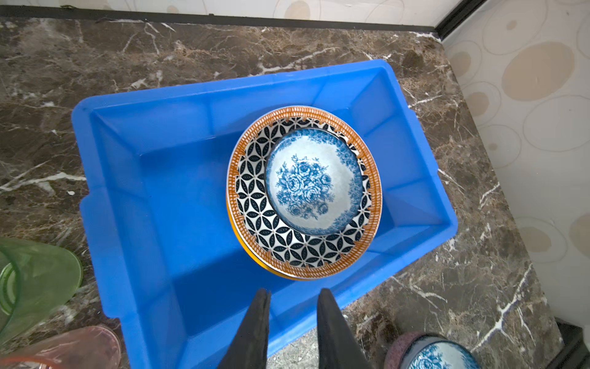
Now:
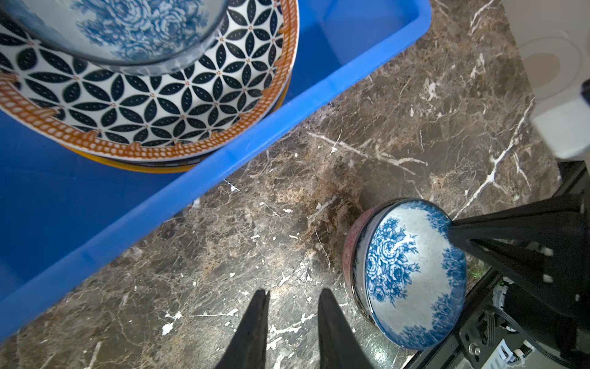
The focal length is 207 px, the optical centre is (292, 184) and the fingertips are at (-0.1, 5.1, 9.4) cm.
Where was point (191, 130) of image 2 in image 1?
[311, 256]
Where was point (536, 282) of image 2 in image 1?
out of view
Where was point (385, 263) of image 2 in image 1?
out of view
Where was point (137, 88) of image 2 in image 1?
[285, 222]
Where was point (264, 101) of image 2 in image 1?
[356, 250]
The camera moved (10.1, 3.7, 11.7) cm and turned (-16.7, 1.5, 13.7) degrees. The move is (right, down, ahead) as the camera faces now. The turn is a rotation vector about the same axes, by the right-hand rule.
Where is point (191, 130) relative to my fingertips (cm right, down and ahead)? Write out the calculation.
Match in image 1: (311, 256)
Lens distortion: small
Corrected for the turn = (311, 256) rotated by (16.7, -1.5, -13.7) degrees = (313, 188)
Parallax in x = 313 - 191 = 122 px
Pixels from centre = 313 - 292 = 21 px
Depth = (focal length × move right - pixels from centre × move ahead) / parallax = (207 × 10.1 - 21 × 11.7) / 122 = (2090.7 - 245.7) / 122 = 1845 / 122 = 15.1 cm
Right of the camera ≈ -7.4 cm
Down from the camera ≈ -3.7 cm
Offset = (right, down, depth) - fingertips = (-7.4, -3.7, 15.1) - (-0.1, 5.1, 9.4) = (-7.3, -8.8, 5.7) cm
Between the fingers? no
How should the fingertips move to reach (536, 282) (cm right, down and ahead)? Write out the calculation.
Match in image 1: out of view, so can't triangulate
Depth by eye ≈ 15.2 cm
Right of the camera ≈ 18.0 cm
Down from the camera ≈ 6.8 cm
Offset = (right, down, depth) - fingertips = (18.0, 6.8, 15.2) - (-0.1, 5.1, 9.4) = (18.1, 1.7, 5.8) cm
Between the fingers? no
